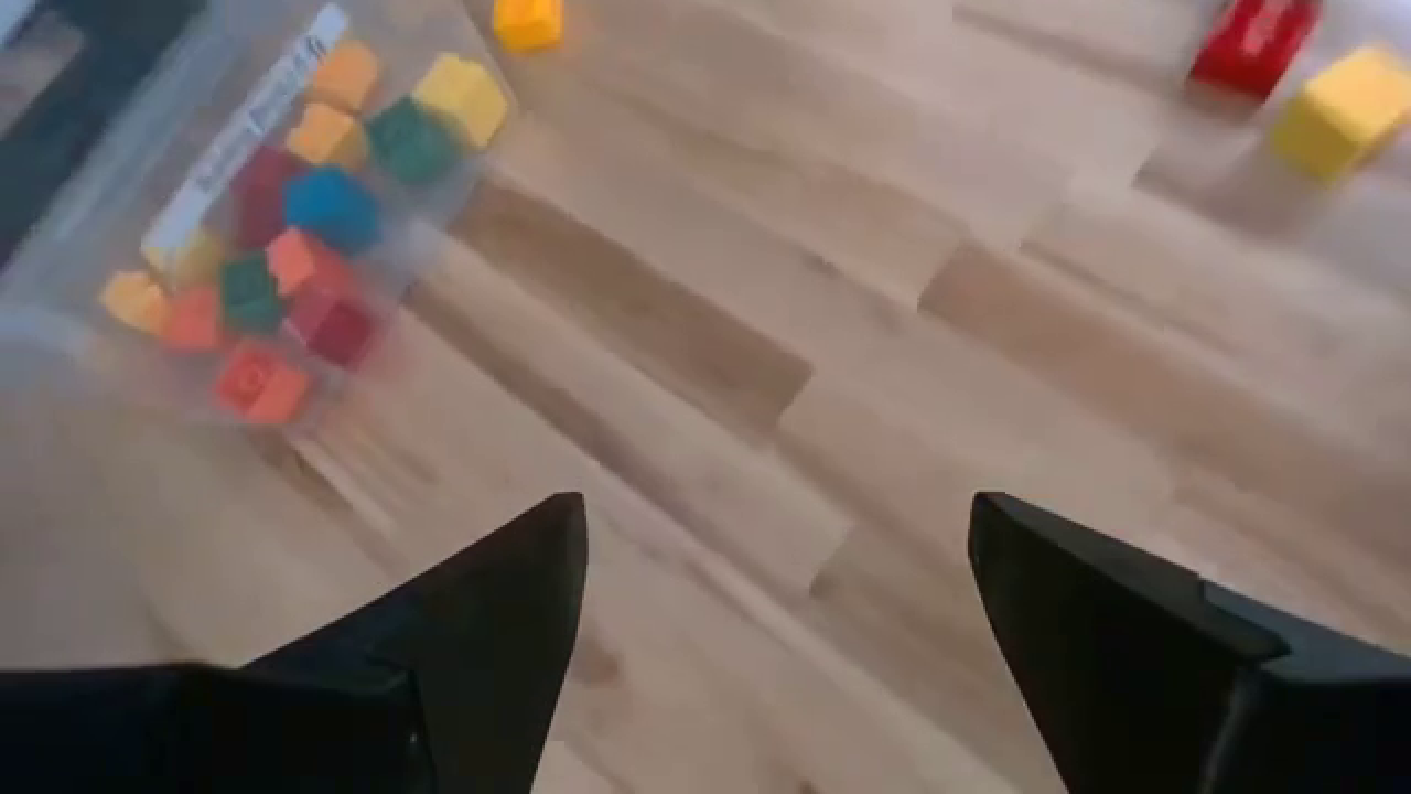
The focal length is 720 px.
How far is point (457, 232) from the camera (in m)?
0.373
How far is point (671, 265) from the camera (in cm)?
33.6
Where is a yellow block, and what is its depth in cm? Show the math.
Location: (325, 140)
Edges: (318, 164), (344, 112)
Apparent size = sqrt((344 - 318)^2 + (164 - 112)^2) = 58 px
Actual size: about 2.5 cm
Distance = focal length * actual size / apparent size = 720 * 2.5 / 58 = 31.0 cm
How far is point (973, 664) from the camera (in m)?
0.258
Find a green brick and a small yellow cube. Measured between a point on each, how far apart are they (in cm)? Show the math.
Green brick: pixel (413, 144), depth: about 33.9 cm
Small yellow cube: pixel (457, 91), depth: about 34.8 cm
Offset in the image plane: about 3.4 cm
Depth offset = 34.8 - 33.9 = 0.9 cm
Total distance = sqrt(offset in the image plane^2 + depth offset^2) = sqrt(3.4^2 + 0.9^2) = 3.5 cm
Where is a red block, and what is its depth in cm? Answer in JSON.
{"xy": [1262, 31], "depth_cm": 27.9}
